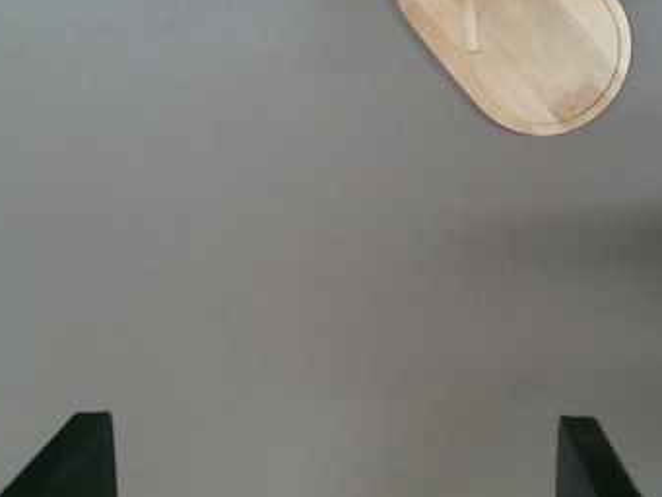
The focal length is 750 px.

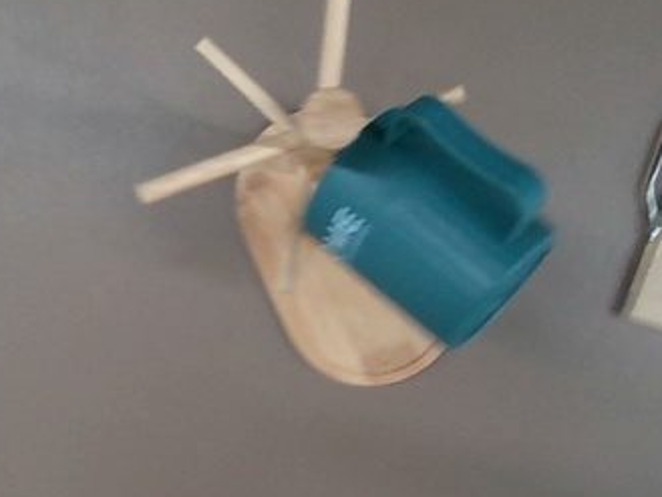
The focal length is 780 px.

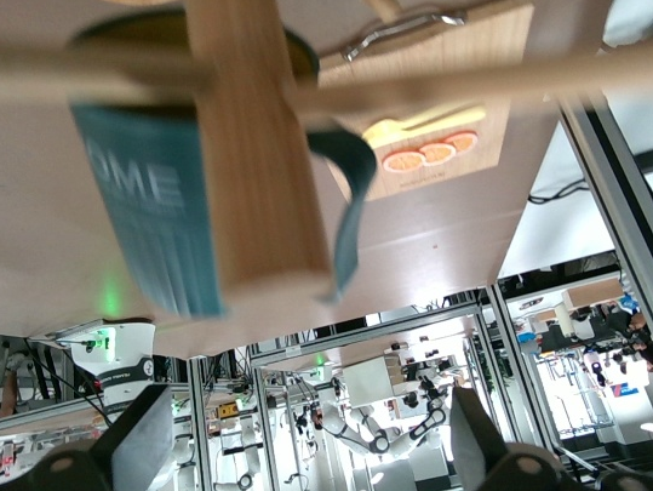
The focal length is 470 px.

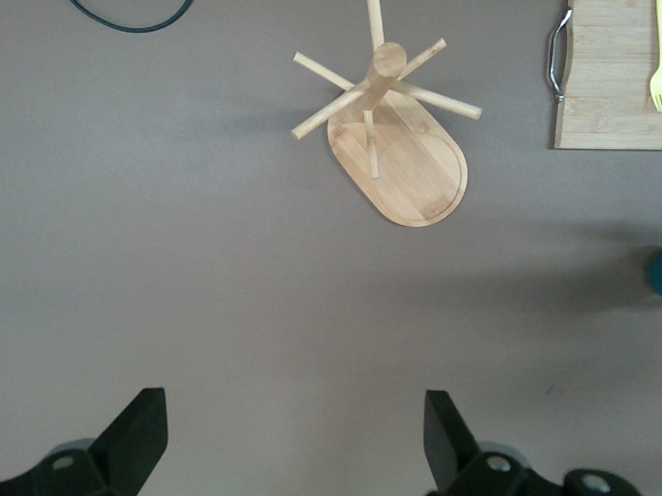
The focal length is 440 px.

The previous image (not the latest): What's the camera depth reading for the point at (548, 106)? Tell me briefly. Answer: 23.9 inches or so.
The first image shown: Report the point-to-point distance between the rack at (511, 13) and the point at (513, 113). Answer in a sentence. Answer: That's roughly 3.2 inches.
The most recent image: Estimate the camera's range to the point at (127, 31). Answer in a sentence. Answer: It's about 22.8 inches away.
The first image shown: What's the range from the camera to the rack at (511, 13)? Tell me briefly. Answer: Around 22.5 inches.
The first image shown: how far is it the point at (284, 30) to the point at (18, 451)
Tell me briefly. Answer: Close to 17.7 inches.
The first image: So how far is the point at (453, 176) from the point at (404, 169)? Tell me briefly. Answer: 1.6 inches or so.
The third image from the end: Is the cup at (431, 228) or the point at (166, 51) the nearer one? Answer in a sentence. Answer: The cup at (431, 228) is nearer.
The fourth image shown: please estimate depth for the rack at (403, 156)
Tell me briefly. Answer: 23.6 inches, roughly.
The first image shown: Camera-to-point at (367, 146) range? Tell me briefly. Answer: Approximately 24.4 inches.
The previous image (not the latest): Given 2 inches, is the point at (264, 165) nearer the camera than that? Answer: No
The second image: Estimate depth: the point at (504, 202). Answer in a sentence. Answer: It's roughly 13.6 inches from the lens.
